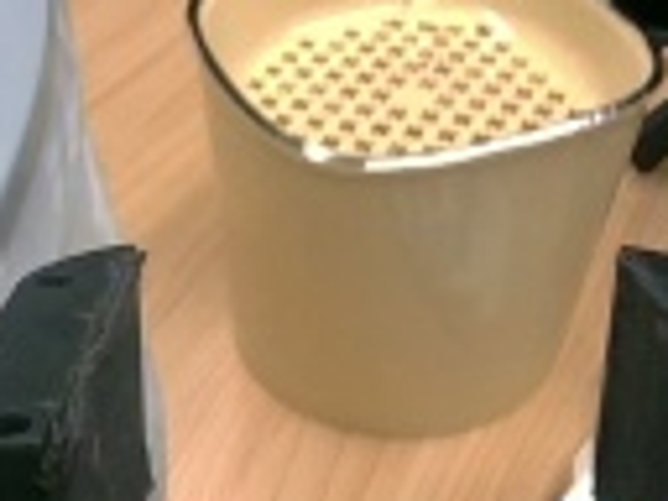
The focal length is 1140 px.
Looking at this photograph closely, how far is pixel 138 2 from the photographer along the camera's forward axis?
0.680m

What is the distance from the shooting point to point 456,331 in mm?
382

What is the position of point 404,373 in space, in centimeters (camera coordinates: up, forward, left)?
(-4.3, 39.4, -2.4)

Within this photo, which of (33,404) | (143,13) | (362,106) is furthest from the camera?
(143,13)

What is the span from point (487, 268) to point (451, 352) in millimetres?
38

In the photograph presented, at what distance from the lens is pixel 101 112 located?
588 millimetres

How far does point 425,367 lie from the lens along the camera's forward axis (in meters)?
0.393

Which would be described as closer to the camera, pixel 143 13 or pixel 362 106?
pixel 362 106

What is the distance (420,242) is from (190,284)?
158mm

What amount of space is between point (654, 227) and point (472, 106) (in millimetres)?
160

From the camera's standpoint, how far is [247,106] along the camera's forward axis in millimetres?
355

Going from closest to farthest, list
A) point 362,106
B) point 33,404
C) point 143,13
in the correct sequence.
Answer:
point 33,404, point 362,106, point 143,13

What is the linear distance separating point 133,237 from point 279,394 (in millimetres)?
122

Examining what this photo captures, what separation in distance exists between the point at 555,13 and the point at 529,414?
5.83 inches

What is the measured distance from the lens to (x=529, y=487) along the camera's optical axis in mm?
401

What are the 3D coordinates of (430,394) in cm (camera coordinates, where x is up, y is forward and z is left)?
(-5.2, 40.2, -3.4)

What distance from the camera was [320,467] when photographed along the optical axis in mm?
408

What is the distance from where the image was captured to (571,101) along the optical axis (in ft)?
1.322

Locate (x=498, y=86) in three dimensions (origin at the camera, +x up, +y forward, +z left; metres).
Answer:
(0.057, 0.407, -0.057)

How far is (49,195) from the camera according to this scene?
0.141 metres

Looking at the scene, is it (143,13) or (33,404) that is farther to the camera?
(143,13)

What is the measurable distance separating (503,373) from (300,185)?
0.113 m
